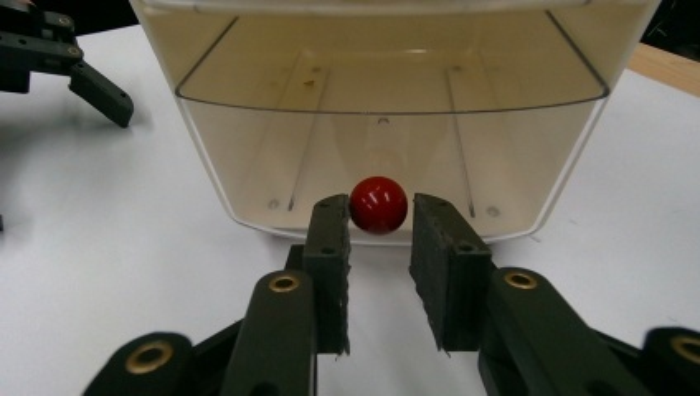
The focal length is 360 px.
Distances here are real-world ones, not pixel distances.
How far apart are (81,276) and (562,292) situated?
206 millimetres

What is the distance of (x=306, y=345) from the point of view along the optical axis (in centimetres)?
5.2

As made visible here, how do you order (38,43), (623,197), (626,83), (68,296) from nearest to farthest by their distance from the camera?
(68,296)
(623,197)
(38,43)
(626,83)

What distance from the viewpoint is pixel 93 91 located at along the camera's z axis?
225mm

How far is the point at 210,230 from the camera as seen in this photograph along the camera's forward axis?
0.174m

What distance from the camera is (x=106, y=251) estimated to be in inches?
6.63

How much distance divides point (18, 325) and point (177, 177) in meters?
0.093

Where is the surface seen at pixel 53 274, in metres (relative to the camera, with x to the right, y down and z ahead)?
(-0.134, 0.035, 0.161)

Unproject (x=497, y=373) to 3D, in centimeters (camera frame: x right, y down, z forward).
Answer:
(2.9, 3.4, 6.9)

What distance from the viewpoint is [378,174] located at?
10.9 cm

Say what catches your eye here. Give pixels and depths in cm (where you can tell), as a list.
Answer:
- red ball knob (378,203): 10.0 cm
- clear drawer (248,149)

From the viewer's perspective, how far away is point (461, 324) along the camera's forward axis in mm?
76

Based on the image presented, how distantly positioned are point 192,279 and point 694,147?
0.269 meters

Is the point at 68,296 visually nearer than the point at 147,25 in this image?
No

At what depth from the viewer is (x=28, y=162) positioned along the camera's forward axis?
0.720ft

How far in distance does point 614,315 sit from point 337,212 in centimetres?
11.9

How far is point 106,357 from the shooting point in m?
0.134

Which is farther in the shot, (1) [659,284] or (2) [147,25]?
(1) [659,284]
